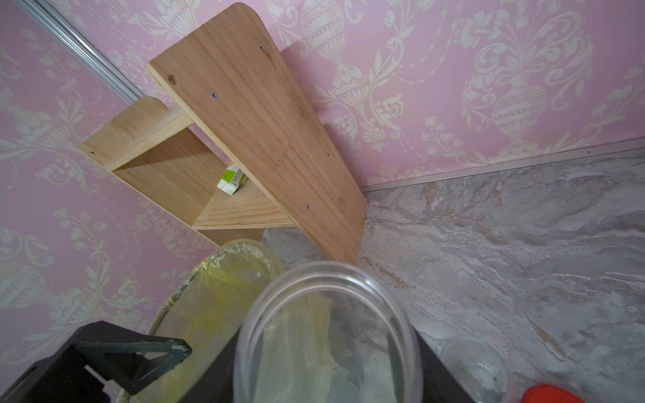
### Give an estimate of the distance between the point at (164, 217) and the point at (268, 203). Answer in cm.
45.3 cm.

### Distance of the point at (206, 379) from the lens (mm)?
62 mm.

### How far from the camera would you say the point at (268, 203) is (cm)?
47.6 cm.

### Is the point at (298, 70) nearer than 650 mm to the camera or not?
Yes.

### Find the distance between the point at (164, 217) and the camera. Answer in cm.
71.1 cm.

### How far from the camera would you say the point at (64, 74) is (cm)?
56.6 cm.

